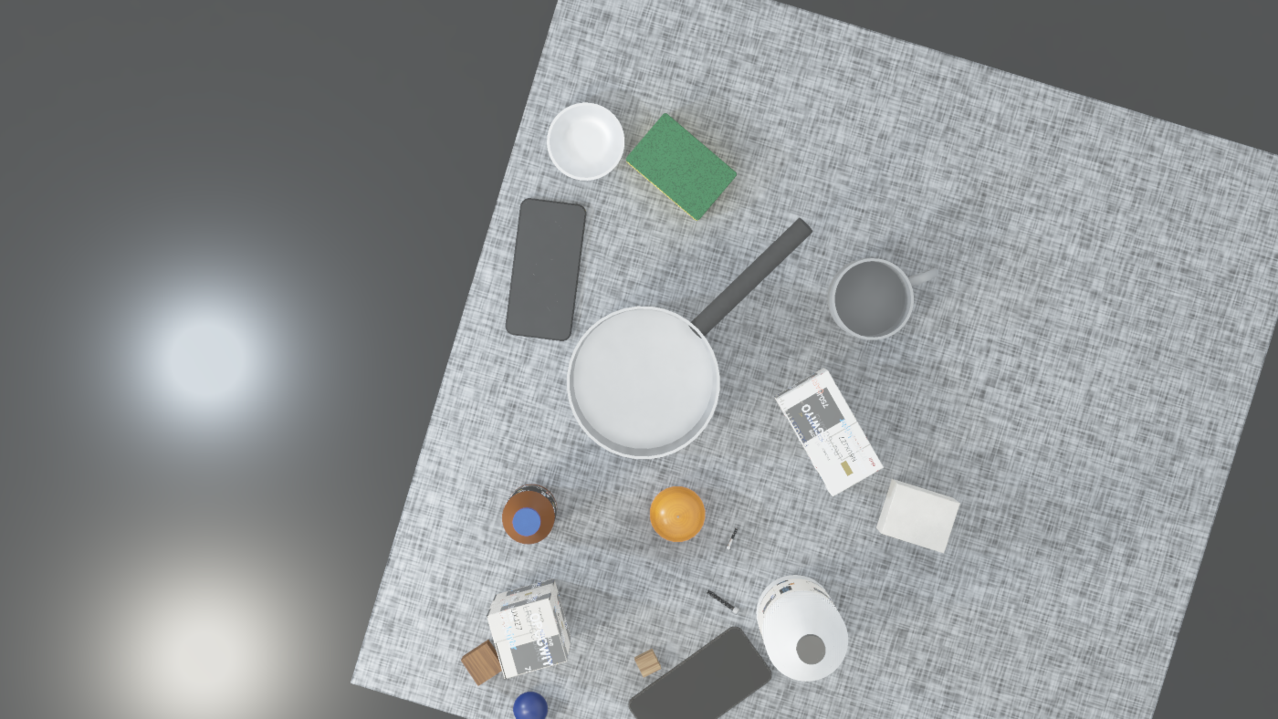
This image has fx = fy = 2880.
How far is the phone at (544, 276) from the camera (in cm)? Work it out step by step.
Actual size ≈ 15.7 cm
Endpoints: (537, 338), (554, 201)
Size in the image = √((554 - 537)² + (338 - 201)²) = 138 px
Depth = focal length · actual size / size in the image = 2880 · 15.7 / 138 = 327.7 cm
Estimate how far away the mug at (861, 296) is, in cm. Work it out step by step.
Actual size ≈ 9.7 cm
Endpoints: (828, 291), (912, 306)
Size in the image = √((912 - 828)² + (306 - 291)²) = 85 px
Depth = focal length · actual size / size in the image = 2880 · 9.7 / 85 = 328.7 cm
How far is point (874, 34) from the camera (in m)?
3.27
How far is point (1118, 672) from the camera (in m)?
3.30
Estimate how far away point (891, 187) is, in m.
3.28
